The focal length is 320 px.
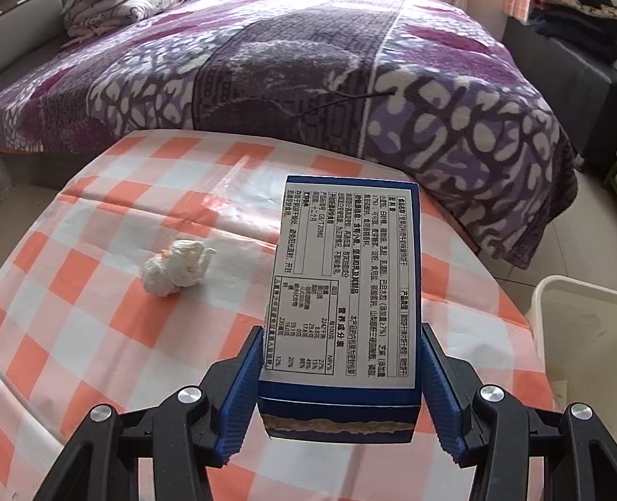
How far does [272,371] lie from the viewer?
0.339 feet

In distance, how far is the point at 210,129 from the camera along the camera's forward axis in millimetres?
444

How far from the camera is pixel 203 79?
406 mm

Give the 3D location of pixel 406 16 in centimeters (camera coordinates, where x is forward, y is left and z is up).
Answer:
(64.6, -24.0, 62.1)

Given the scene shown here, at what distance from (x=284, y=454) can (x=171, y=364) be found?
10.8 cm

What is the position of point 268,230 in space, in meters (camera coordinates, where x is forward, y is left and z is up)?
(0.288, 0.037, 0.018)

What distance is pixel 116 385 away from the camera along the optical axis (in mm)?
207

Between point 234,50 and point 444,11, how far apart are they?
2.917 feet

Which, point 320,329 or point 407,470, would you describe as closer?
point 320,329

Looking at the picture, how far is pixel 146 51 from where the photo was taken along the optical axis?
19.83 inches

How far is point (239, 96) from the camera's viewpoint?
40.2 centimetres

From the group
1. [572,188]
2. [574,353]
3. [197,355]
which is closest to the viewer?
[197,355]

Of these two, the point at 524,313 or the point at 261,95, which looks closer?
the point at 261,95

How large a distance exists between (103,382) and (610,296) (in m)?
0.51

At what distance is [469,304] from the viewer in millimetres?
255

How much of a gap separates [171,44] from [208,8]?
2.274 ft

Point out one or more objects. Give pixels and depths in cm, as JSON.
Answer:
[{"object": "purple blanket", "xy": [296, 67], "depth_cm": 37.6}, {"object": "bin", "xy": [602, 357], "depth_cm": 28.1}, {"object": "crumpled white tissue", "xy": [174, 267], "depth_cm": 23.3}, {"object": "checked table", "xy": [89, 378], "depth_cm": 20.8}, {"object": "blue carton", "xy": [348, 290], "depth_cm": 11.0}]

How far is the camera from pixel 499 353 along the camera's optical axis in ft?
0.68
